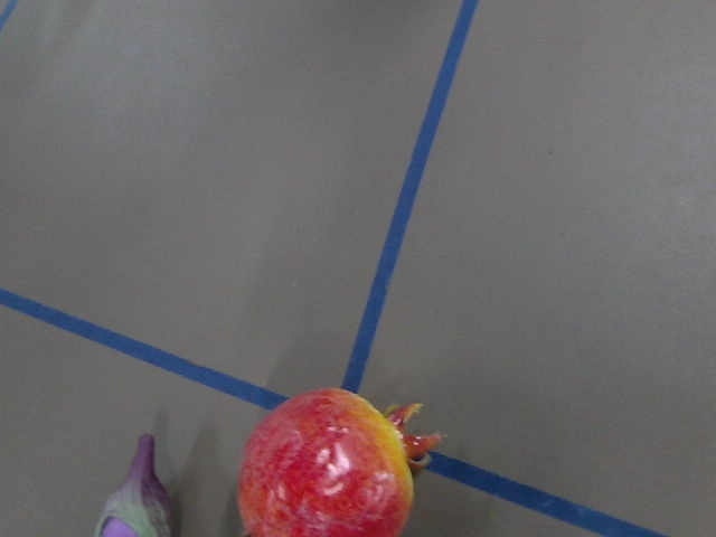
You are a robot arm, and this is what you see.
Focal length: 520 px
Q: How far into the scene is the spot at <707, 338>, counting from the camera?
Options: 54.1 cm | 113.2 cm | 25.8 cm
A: 25.8 cm
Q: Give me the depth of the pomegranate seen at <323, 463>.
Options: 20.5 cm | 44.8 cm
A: 20.5 cm
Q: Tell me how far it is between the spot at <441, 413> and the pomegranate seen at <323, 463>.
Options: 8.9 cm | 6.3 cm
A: 8.9 cm
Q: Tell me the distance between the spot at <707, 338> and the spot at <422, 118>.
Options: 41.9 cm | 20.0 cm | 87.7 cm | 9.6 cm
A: 20.0 cm
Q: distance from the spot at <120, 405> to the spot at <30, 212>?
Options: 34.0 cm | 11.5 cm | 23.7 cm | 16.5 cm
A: 16.5 cm
